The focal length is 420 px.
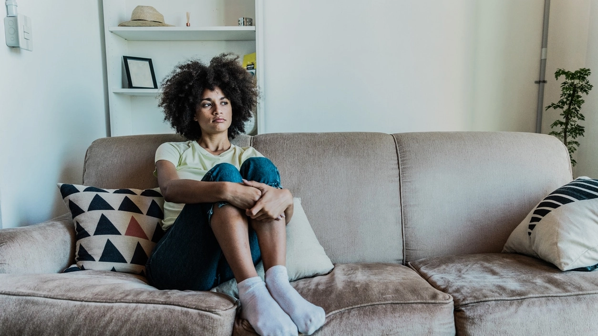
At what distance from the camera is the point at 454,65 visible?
8.10 feet

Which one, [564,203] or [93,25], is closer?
[564,203]

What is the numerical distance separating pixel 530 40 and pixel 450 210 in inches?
59.9

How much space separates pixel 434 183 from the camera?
159 centimetres

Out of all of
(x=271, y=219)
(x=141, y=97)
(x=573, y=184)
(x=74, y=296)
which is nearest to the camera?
(x=74, y=296)

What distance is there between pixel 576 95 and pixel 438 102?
2.28 ft

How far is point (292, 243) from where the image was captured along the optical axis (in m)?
1.31

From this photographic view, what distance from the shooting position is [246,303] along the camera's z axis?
101cm

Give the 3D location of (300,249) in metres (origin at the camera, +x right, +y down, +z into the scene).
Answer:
(0.01, 0.26, 1.31)

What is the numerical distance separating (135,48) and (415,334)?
217cm

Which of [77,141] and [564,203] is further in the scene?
[77,141]

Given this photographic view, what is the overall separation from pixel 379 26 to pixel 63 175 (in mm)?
1838

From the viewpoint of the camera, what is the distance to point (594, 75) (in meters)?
2.22

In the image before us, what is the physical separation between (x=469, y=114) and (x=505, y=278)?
1.51 meters

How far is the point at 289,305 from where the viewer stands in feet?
3.28

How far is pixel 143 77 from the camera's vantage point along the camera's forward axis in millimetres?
2371

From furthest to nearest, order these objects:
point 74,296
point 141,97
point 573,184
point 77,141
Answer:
point 141,97
point 77,141
point 573,184
point 74,296

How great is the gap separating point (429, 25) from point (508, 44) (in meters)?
0.49

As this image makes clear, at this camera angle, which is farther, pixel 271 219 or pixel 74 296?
pixel 271 219

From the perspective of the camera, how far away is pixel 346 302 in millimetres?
1055

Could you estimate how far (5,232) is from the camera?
117 cm

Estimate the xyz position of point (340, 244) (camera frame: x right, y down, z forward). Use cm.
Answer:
(15, 28, 152)

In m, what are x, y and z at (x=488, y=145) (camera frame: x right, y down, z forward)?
(0.75, -0.09, 1.65)
